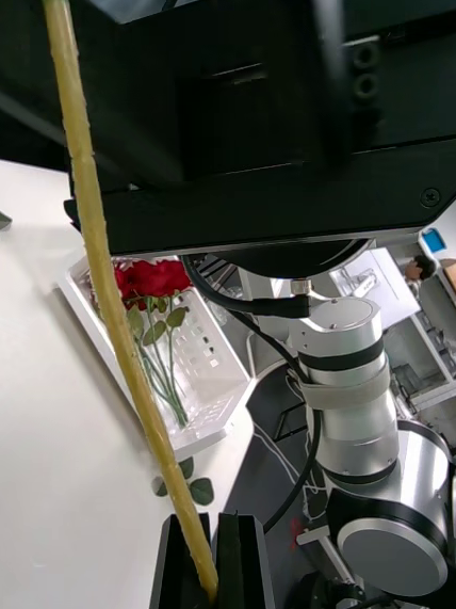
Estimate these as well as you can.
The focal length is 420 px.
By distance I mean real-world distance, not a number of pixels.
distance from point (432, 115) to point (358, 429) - 0.257 metres
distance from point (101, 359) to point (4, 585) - 0.344 metres
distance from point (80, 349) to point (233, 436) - 0.439 metres
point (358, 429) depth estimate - 0.313 metres
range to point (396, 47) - 0.103 metres
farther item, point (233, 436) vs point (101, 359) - Point (233, 436)
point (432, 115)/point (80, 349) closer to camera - Point (432, 115)
